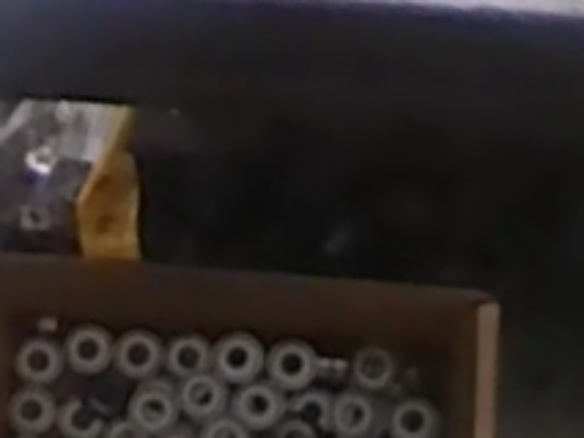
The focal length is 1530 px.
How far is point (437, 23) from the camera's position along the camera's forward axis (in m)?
0.607

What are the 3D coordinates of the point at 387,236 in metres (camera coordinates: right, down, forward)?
(0.059, 0.011, 0.948)

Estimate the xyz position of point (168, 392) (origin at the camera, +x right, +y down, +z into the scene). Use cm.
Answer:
(-7.6, 10.8, 94.8)

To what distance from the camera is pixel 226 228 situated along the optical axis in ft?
3.100

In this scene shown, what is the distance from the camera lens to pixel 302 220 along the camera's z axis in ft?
3.113

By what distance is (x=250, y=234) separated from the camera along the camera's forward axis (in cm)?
95.1

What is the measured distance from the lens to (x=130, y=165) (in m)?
0.934

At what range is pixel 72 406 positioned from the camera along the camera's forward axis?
94.6 cm

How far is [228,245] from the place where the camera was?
954mm

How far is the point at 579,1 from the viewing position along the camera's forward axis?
0.599 m

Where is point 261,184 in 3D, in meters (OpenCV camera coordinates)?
(-0.018, -0.020, 0.913)

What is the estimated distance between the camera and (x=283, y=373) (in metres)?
0.938
